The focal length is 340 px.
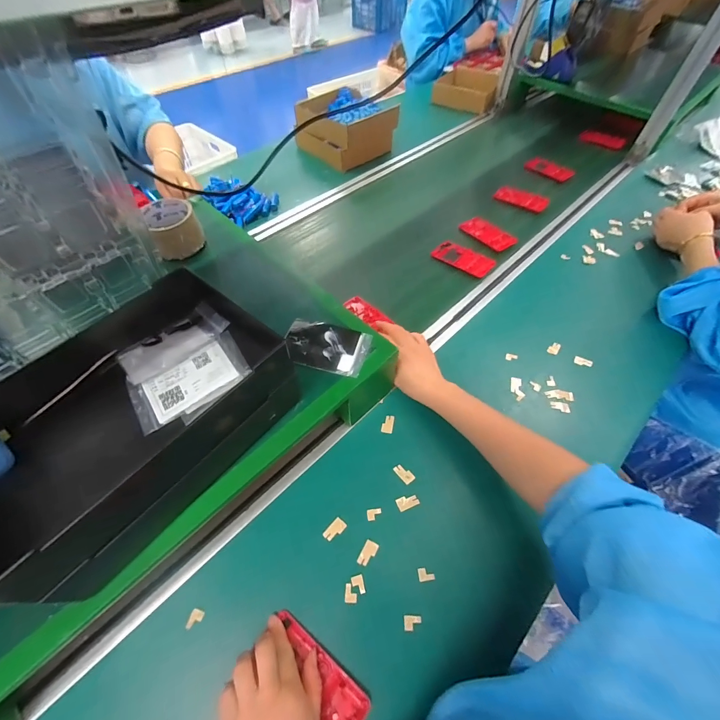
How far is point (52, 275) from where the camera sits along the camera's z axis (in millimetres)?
275

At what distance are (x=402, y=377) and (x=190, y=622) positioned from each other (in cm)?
37.7

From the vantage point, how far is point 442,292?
2.501ft

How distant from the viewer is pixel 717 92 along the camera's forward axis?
3.577 ft

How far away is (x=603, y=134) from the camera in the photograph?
39.67 inches

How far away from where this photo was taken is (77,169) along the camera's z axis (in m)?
0.230

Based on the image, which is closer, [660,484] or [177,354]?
[177,354]

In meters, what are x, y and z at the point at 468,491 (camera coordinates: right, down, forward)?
(0.142, 0.172, 0.439)

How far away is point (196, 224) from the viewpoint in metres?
0.538

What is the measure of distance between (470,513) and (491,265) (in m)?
0.464

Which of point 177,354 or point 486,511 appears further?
point 486,511

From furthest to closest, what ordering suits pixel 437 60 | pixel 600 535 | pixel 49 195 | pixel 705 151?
pixel 437 60, pixel 705 151, pixel 600 535, pixel 49 195

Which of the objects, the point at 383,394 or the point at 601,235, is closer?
the point at 383,394

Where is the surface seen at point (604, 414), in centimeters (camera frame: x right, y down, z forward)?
(39.9, 8.9, 54.7)

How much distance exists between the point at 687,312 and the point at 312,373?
64.1cm

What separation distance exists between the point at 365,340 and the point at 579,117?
1.174 meters

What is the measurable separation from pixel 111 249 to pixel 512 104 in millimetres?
1280

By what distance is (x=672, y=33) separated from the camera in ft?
5.723

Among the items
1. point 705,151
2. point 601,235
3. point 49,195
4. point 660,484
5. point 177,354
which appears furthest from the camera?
point 705,151

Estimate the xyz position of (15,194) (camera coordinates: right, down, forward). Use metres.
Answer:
(-0.210, -0.101, 0.212)

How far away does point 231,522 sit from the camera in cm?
42.0

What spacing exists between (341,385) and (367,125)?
72.7 centimetres

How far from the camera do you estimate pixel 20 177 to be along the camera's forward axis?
0.209 m
